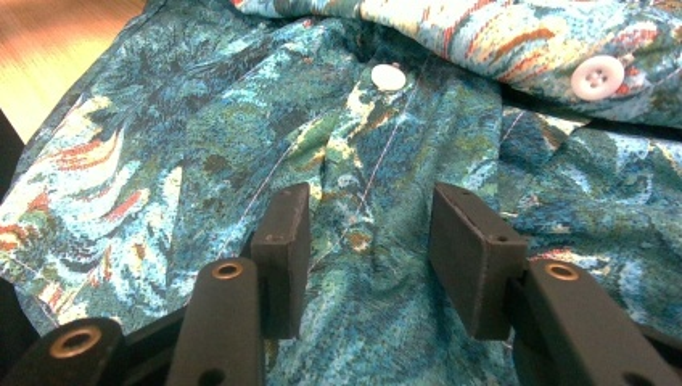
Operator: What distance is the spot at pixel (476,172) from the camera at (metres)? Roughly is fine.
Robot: 0.10
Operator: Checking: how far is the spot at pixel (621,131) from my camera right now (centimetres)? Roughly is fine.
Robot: 13
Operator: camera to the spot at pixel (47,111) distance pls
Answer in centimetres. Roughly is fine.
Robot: 17
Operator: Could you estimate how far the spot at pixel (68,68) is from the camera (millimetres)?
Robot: 179
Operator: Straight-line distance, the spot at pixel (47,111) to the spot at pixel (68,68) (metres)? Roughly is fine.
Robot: 0.03
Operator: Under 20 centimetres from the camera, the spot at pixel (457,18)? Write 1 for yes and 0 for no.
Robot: 1
